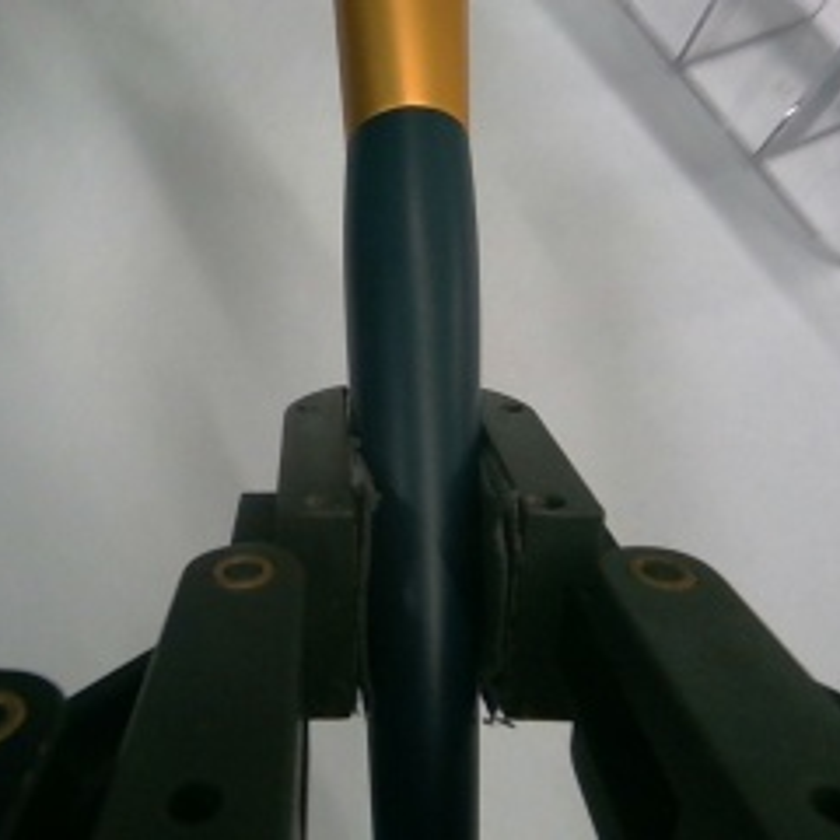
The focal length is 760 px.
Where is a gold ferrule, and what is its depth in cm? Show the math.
Position in the image: (400, 61)
Edges: (341, 66), (467, 66)
Apparent size = 467 − 341 = 126 px
True size ≈ 1.6 cm
Distance from the camera = focal length × true size ÷ apparent size = 760 × 1.6 ÷ 126 = 9.7 cm
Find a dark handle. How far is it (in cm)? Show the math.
Position in the image: (414, 351)
Edges: (372, 474), (474, 474)
Apparent size = 474 − 372 = 102 px
True size ≈ 1.2 cm
Distance from the camera = focal length × true size ÷ apparent size = 760 × 1.2 ÷ 102 = 8.9 cm
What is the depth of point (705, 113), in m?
0.240
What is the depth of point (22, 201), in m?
0.222
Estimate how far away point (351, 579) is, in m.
0.078
